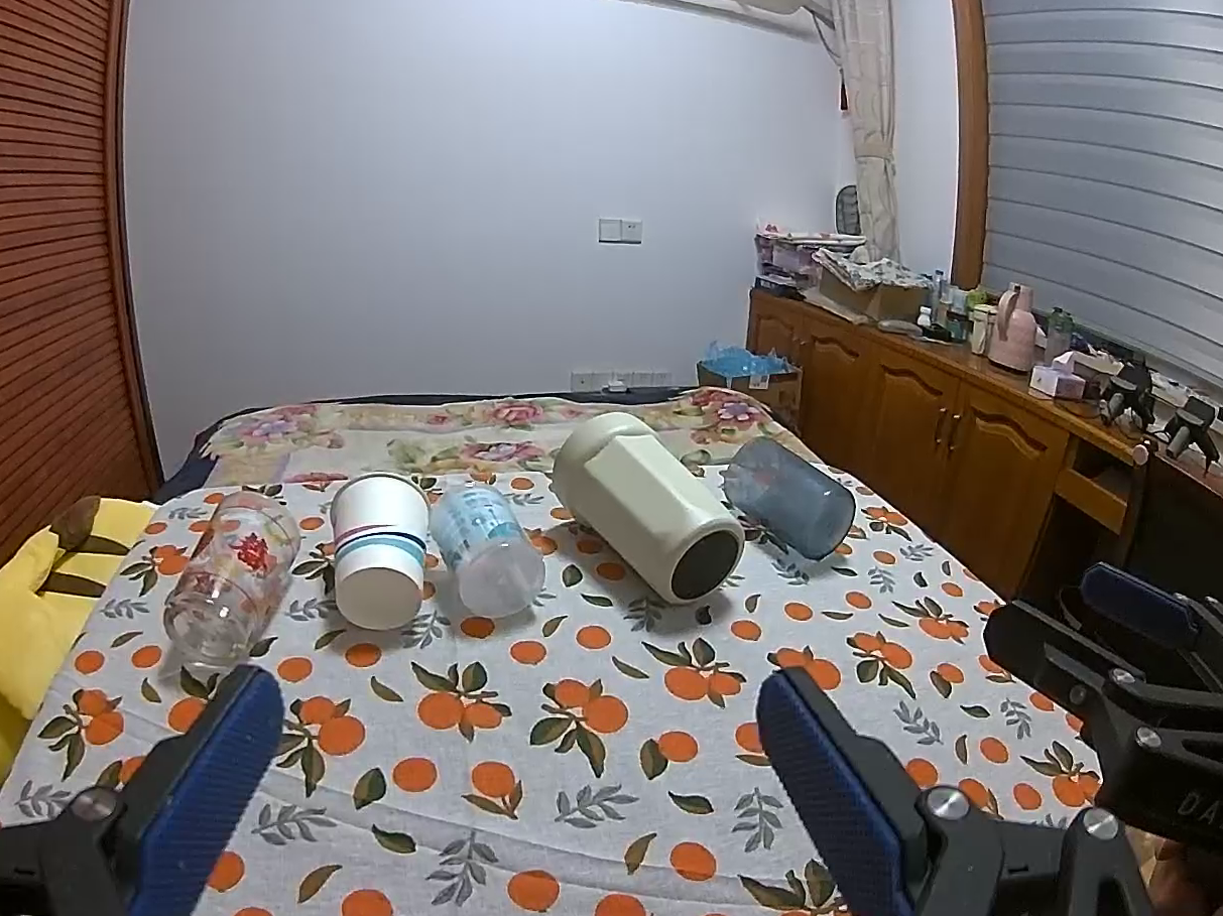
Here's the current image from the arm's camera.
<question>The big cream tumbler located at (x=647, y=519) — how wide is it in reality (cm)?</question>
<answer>7.4cm</answer>
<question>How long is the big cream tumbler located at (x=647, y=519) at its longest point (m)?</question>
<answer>0.152m</answer>
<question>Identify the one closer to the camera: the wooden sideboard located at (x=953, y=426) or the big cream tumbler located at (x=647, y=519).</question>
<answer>The big cream tumbler</answer>
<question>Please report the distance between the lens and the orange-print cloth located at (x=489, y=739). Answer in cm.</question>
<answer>29.4cm</answer>
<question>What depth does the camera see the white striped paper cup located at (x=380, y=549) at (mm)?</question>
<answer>352mm</answer>
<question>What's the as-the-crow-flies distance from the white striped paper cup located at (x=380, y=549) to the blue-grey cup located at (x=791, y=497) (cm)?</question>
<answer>30.5cm</answer>
